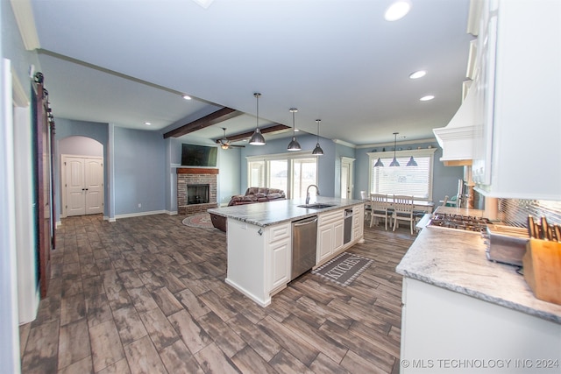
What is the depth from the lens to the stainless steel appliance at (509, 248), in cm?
117.6
